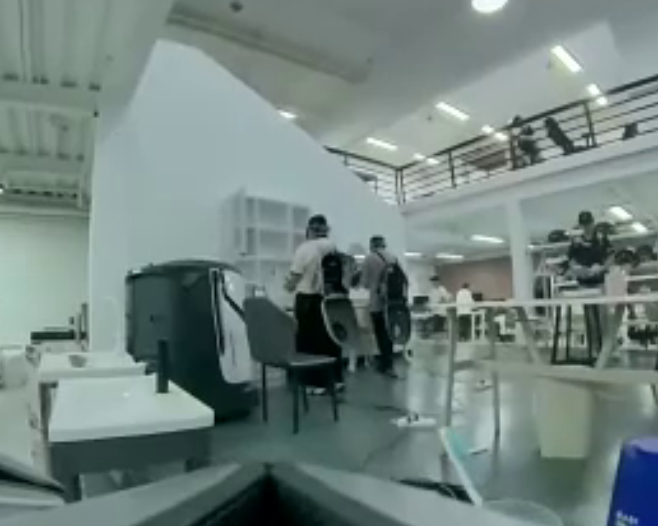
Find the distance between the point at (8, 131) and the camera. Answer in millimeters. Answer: 2745 millimeters
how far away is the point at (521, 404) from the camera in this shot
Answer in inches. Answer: 96.5 inches
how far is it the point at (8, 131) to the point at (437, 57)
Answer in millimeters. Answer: 6380 millimeters
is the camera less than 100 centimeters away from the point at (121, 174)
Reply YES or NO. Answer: NO
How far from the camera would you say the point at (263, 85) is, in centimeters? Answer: 720.9 centimeters
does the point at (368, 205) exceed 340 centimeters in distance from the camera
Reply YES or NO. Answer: YES
